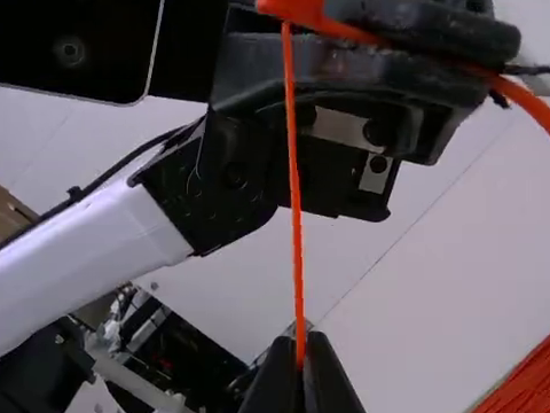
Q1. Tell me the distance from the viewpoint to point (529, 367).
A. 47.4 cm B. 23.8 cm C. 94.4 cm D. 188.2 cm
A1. A.

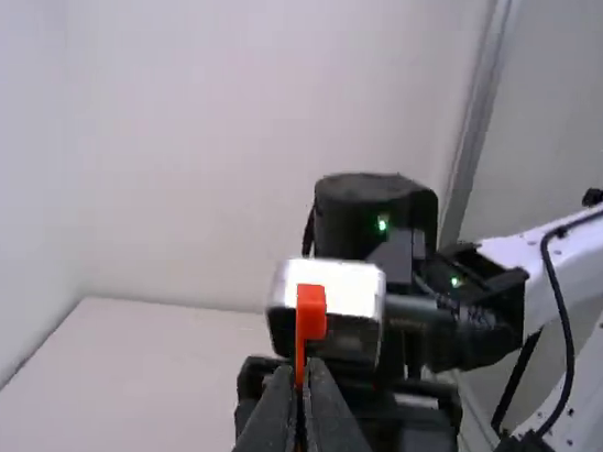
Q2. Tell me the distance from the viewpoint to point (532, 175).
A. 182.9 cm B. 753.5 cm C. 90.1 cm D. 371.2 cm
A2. C.

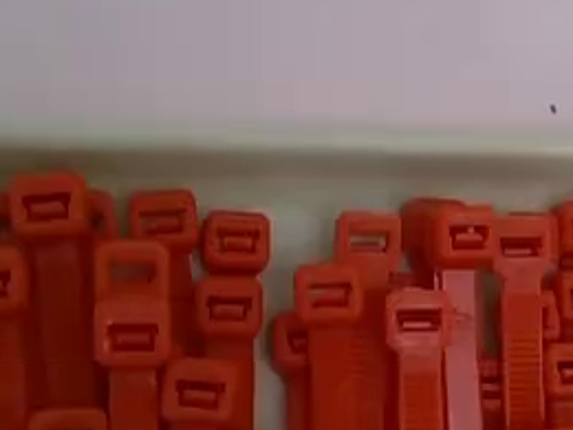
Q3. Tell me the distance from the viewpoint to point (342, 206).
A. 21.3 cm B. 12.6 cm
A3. B.

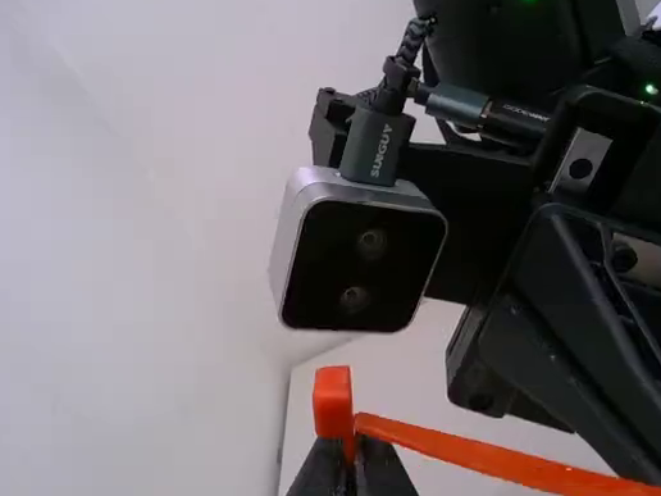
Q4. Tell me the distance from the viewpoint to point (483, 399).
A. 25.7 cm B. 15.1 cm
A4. B.

